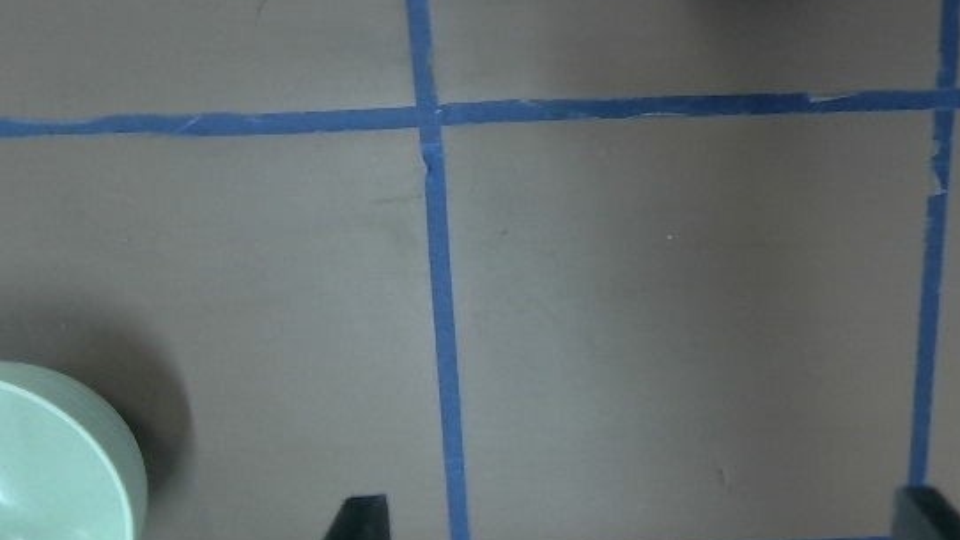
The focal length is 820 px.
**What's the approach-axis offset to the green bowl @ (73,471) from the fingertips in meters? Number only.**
0.238

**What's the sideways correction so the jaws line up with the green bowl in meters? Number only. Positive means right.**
-0.264

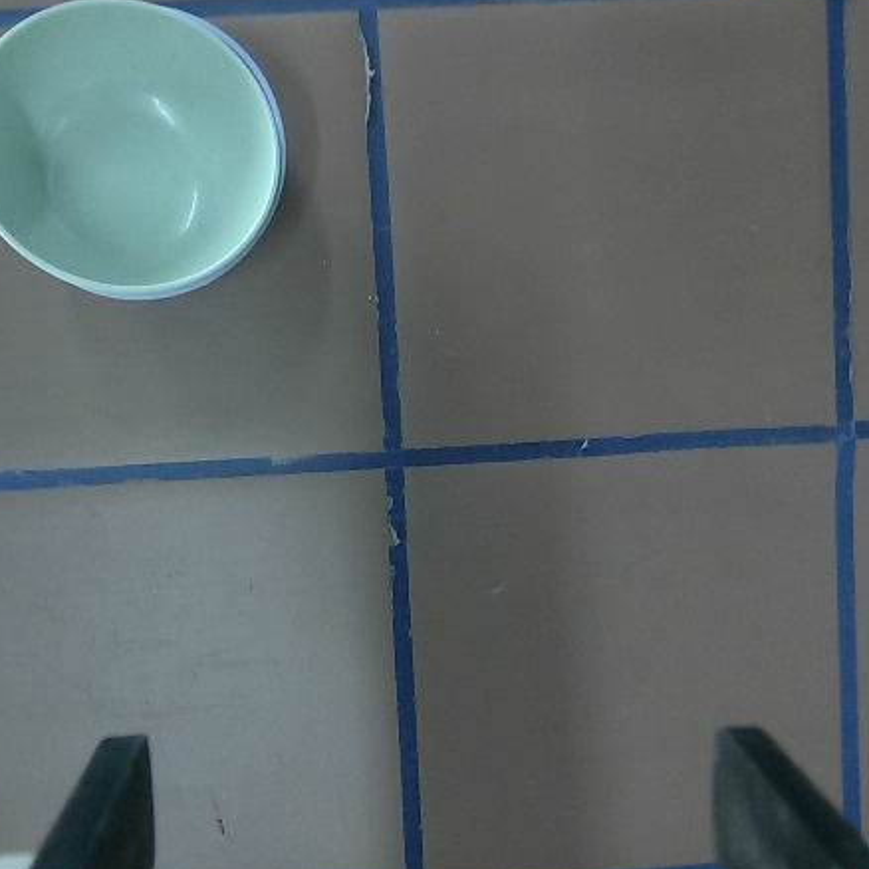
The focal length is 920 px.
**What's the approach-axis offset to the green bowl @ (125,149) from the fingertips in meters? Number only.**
0.327

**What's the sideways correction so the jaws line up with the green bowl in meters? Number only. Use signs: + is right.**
-0.131

